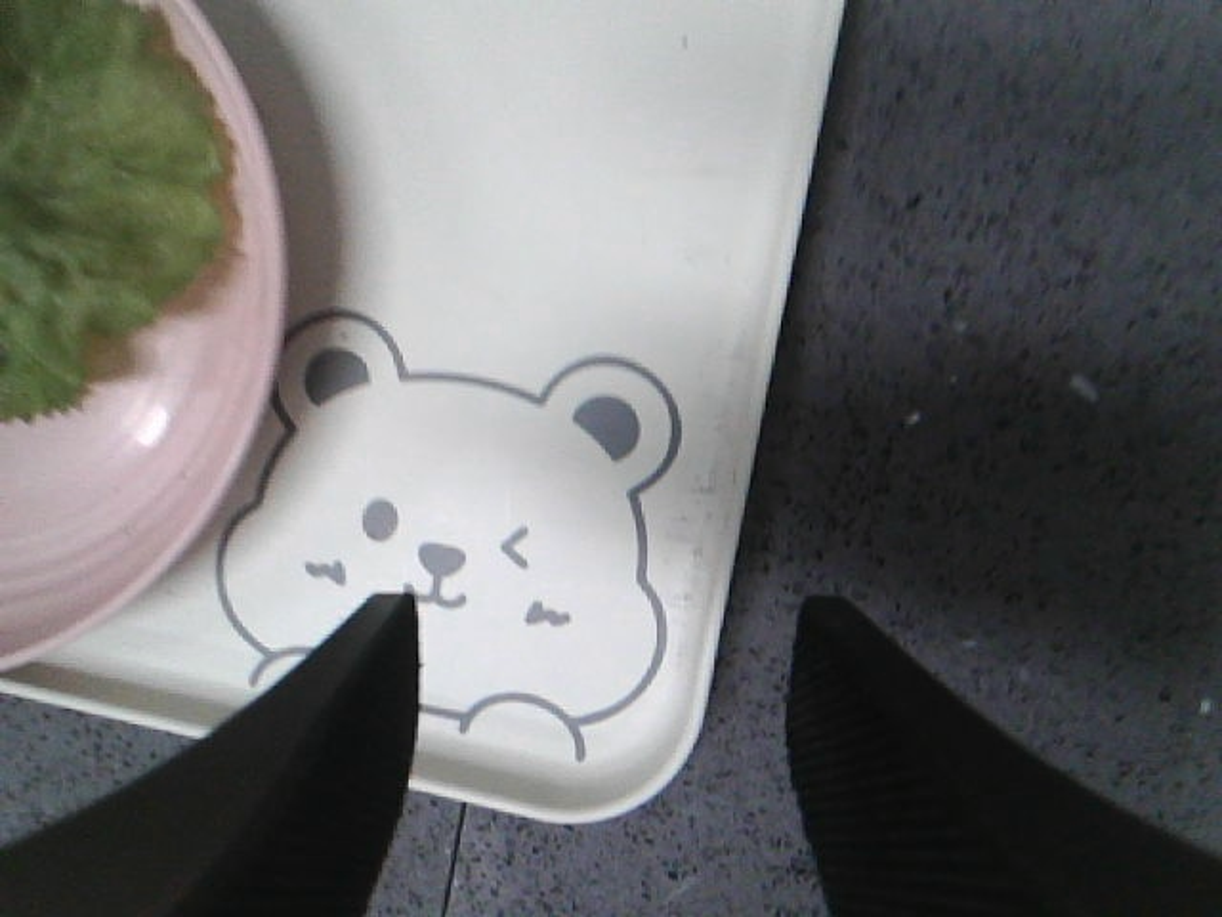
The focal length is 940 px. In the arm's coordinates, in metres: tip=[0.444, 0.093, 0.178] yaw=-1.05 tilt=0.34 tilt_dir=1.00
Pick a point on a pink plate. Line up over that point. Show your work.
Pink plate: pixel (111, 486)
Going straight down, the gripper lands at: (675, 522)
Error right in the picture: about -0.147 m
Error up in the picture: about 0.003 m
Picture right, in the arm's axes = (cos(yaw), sin(yaw)) = (cos(-1.05), sin(-1.05)) = (0.498, -0.867)
Picture up, in the arm's axes = (-sin(yaw), cos(yaw)) = (0.867, 0.498)
Move = error right * picture right + error up * picture up = -0.147 * (0.498, -0.867) + 0.003 * (0.867, 0.498) = (-0.071, 0.129) m
New position = tip + move = (0.444, 0.093) + (-0.071, 0.129) = (0.373, 0.222) m
Distance to move = sqrt((-0.071)^2 + 0.129^2) = 0.147 m
Lined up before the move (within 0.02 m)? 0.147 >= 0.02, so no
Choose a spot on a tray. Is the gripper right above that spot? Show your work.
Tray: pixel (541, 195)
Going straight down, the gripper lands at: (675, 522)
Error right in the picture: about -0.034 m
Error up in the picture: about 0.079 m
Picture right, in the arm's axes = (cos(yaw), sin(yaw)) = (cos(-1.05), sin(-1.05)) = (0.498, -0.867)
Picture up, in the arm's axes = (-sin(yaw), cos(yaw)) = (0.867, 0.498)
Move = error right * picture right + error up * picture up = -0.034 * (0.498, -0.867) + 0.079 * (0.867, 0.498) = (0.052, 0.069) m
New position = tip + move = (0.444, 0.093) + (0.052, 0.069) = (0.496, 0.162) m
Distance to move = sqrt(0.052^2 + 0.069^2) = 0.086 m
Lined up (within 0.02 m)? 0.086 >= 0.02, so no
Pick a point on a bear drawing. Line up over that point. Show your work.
Bear drawing: pixel (472, 495)
Going straight down, the gripper lands at: (675, 522)
Error right in the picture: about -0.050 m
Error up in the picture: about 0.005 m
Picture right, in the arm's axes = (cos(yaw), sin(yaw)) = (cos(-1.05), sin(-1.05)) = (0.498, -0.867)
Picture up, in the arm's axes = (-sin(yaw), cos(yaw)) = (0.867, 0.498)
Move = error right * picture right + error up * picture up = -0.050 * (0.498, -0.867) + 0.005 * (0.867, 0.498) = (-0.021, 0.046) m
New position = tip + move = (0.444, 0.093) + (-0.021, 0.046) = (0.423, 0.139) m
Distance to move = sqrt((-0.021)^2 + 0.046^2) = 0.051 m
Lined up before the move (within 0.02 m)? 0.051 >= 0.02, so no
